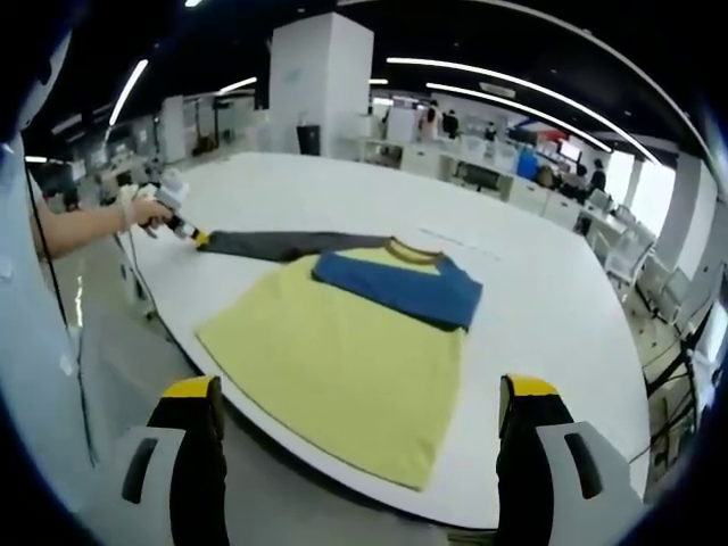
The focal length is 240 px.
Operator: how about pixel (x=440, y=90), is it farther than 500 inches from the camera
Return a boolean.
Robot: false
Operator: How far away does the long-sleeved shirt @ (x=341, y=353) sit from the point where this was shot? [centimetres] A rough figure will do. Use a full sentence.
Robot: The camera sees the long-sleeved shirt @ (x=341, y=353) at a depth of 31 centimetres.
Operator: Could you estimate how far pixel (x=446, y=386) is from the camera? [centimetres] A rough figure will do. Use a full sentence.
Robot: Seen from the camera, pixel (x=446, y=386) lies at a depth of 27 centimetres.
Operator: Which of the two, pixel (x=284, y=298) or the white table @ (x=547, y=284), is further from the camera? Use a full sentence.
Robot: For pixel (x=284, y=298) versus the white table @ (x=547, y=284), the deeper object is the white table @ (x=547, y=284).
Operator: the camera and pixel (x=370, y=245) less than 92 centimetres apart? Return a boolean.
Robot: true
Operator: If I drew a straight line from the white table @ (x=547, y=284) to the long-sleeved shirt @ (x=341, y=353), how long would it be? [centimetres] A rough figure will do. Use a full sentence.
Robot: A straight line from the white table @ (x=547, y=284) to the long-sleeved shirt @ (x=341, y=353) would be 52 centimetres long.
